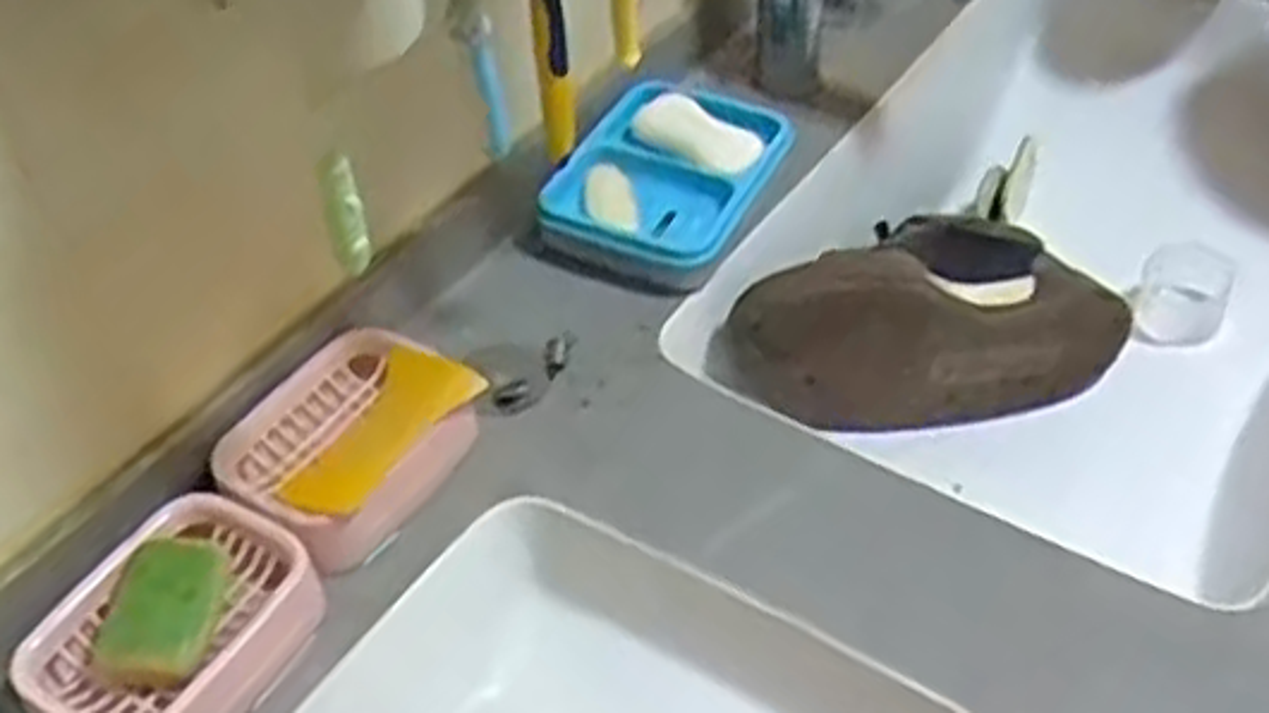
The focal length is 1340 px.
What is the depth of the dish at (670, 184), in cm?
83.5
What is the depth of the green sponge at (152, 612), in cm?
59.8
